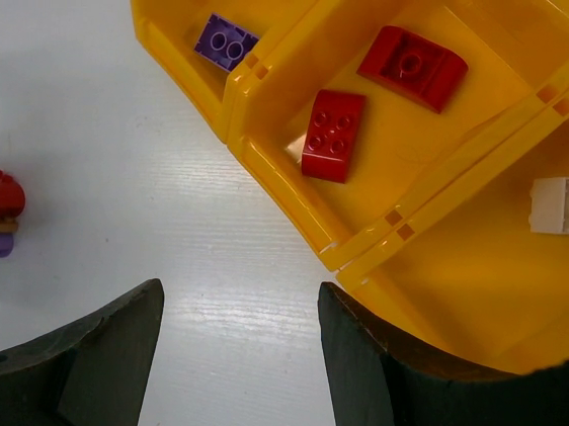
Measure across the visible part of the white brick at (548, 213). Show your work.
Physical size ≈ 3.1 cm
Endpoints: (548, 178), (548, 233)
Size in pixels = 233 - 178 = 55 px
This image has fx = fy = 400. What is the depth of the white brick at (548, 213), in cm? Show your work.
Depth = focal length · physical size / size in pixels = 400 · 3.1 / 55 = 22.5 cm
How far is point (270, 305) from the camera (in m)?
0.32
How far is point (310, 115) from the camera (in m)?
0.29
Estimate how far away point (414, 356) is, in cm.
7.9
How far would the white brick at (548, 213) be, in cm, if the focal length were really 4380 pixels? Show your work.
Depth = focal length · physical size / size in pixels = 4380 · 3.1 / 55 = 246.9 cm
